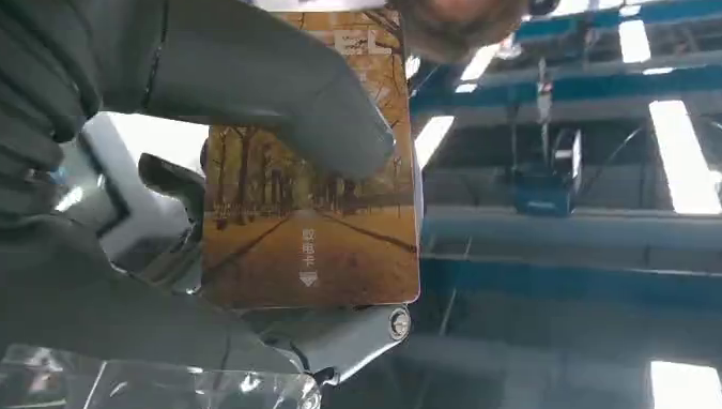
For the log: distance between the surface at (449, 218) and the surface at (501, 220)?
27 centimeters
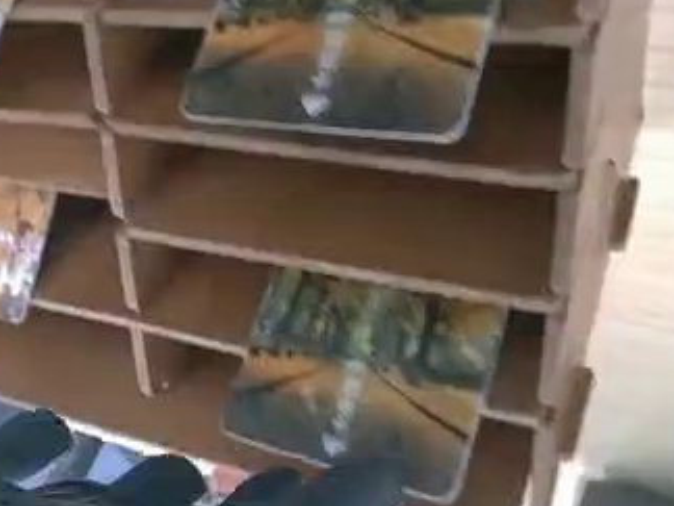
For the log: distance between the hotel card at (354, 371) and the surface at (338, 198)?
4 centimeters
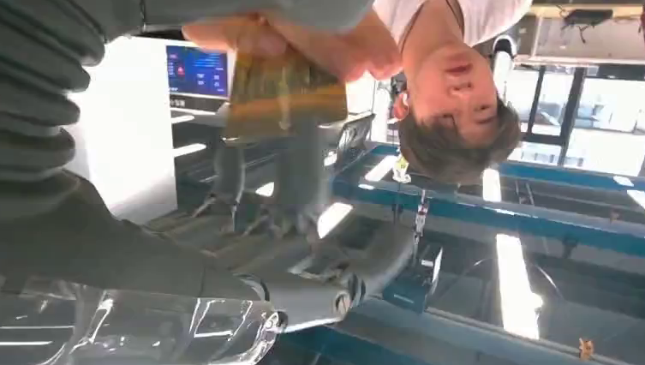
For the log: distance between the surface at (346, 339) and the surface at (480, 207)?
161 centimeters
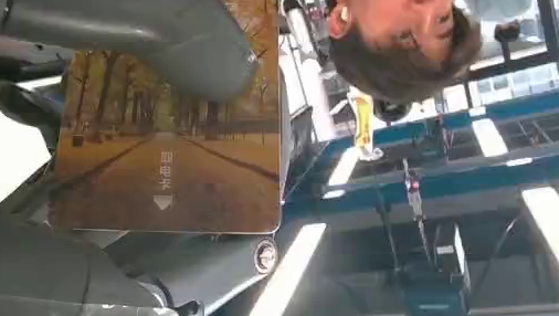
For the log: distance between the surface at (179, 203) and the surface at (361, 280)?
293 centimeters
